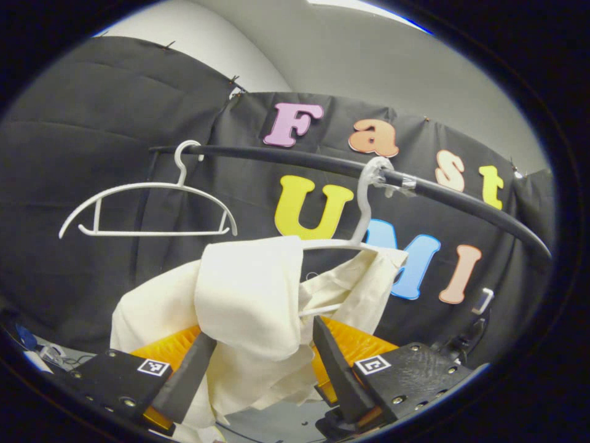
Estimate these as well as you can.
**Question:** distance camera the surface at (132,191)
**Answer:** 68.7 centimetres.

**Question:** How much further from the lens than the surface at (343,343) is the surface at (190,173)?
**Answer:** 84.4 centimetres.

**Question:** I'd like the distance from the camera to the surface at (288,135).
**Answer:** 91.9 centimetres.

**Question:** Not the pixel distance, the real one: how far is the surface at (288,135) from the surface at (291,99)?
**Answer:** 29.1 centimetres.

**Question:** In this photo, does the surface at (291,99) lie less than 200 centimetres from the point the shot was taken from? (Y/N)
**Answer:** Y.

**Question:** What's the distance from my viewpoint to the surface at (125,177)?
**Answer:** 63.8 centimetres.

**Question:** Could you work out the distance between the surface at (125,177) and the surface at (348,331)?
**Answer:** 102.1 centimetres.

**Question:** Taking depth into account, what's the distance between the surface at (343,343) and the surface at (132,191)?
**Answer:** 102.2 centimetres.

